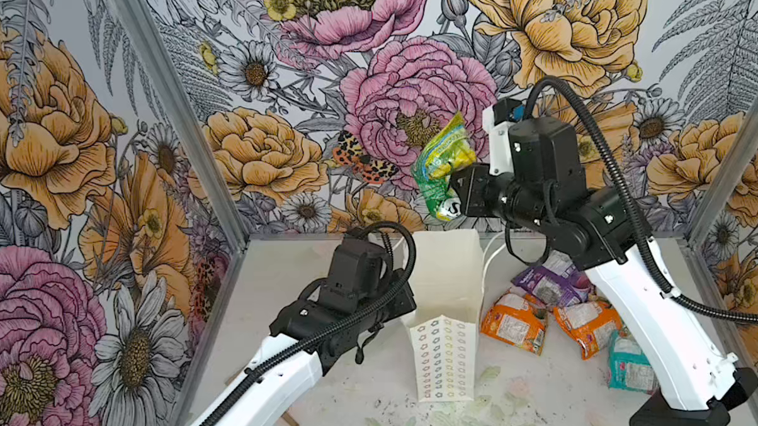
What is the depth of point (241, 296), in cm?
114.0
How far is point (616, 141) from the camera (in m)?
1.063
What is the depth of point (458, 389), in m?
0.928
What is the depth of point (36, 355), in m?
0.655
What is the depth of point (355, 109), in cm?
100.7
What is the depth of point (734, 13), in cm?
86.6
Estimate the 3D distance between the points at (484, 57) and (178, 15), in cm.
56.3
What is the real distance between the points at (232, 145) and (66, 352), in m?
0.551
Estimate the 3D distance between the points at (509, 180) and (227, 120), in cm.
73.5
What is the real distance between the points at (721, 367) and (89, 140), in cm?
93.7
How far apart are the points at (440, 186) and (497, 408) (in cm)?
47.2
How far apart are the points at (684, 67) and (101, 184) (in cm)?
107.6
